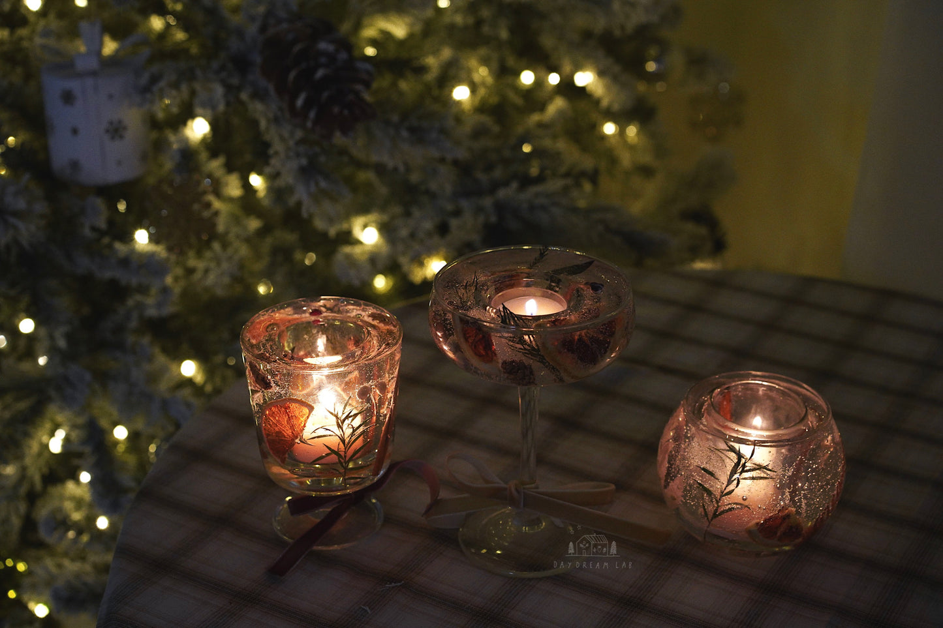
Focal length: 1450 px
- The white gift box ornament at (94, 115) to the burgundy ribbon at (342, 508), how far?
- about 0.443 meters
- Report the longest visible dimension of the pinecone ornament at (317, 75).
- about 0.088 meters
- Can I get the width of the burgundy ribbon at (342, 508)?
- about 0.010 meters
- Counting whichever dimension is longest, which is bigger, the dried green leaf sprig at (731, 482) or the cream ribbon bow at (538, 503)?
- the cream ribbon bow
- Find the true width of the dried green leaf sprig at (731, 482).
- about 0.030 meters
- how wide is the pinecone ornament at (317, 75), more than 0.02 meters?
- yes
